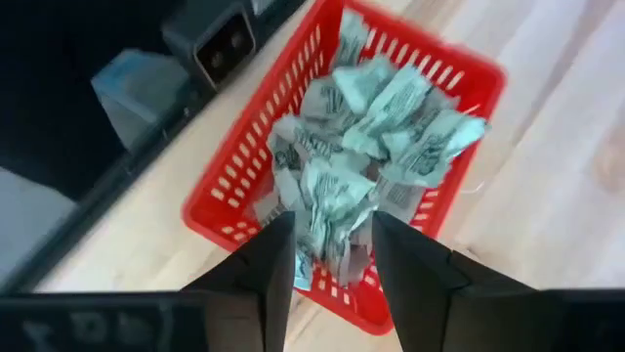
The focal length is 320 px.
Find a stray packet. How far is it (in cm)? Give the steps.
Position in the image: (361, 81)
Endpoints: (343, 95), (393, 66)
Size in the image = √((393 − 343)² + (95 − 66)²) = 58 px
Actual size ≈ 3.3 cm
Depth = focal length × actual size ÷ size in the image = 320 × 3.3 ÷ 58 = 18.2 cm
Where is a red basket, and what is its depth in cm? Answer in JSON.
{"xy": [237, 179], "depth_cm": 18.2}
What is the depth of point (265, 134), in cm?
18.8
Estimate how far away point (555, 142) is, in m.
0.22
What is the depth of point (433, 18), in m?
0.24
